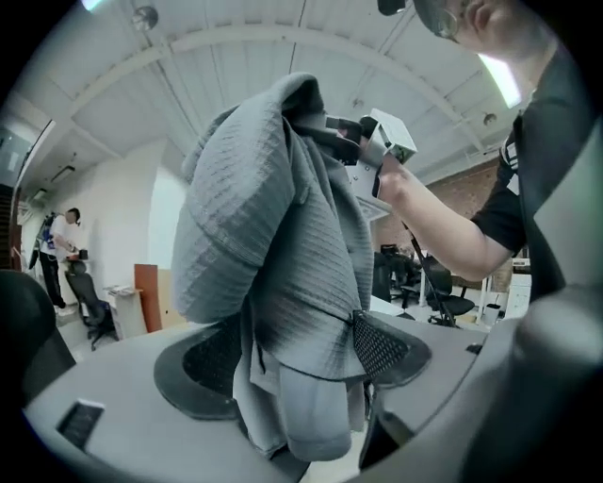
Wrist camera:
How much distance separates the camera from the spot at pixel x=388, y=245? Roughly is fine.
370 centimeters
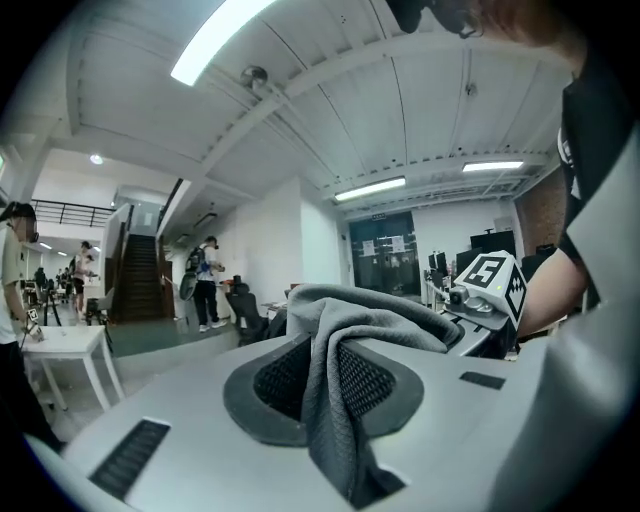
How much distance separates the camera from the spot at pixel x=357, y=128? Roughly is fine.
156 centimeters
